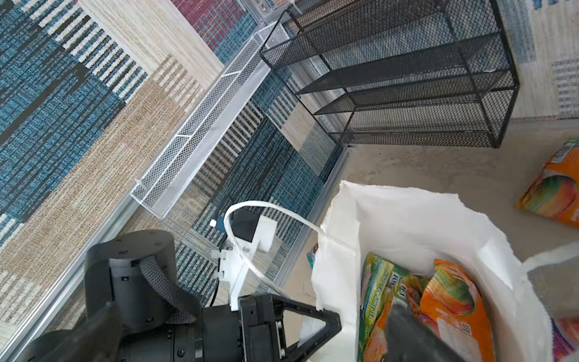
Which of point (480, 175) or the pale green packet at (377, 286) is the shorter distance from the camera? pale green packet at (377, 286)
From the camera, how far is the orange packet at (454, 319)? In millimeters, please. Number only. 334
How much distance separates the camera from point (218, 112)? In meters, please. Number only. 0.532
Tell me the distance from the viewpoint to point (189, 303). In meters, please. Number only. 0.212
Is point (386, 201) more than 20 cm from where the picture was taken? Yep.
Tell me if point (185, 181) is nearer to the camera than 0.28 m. Nope.
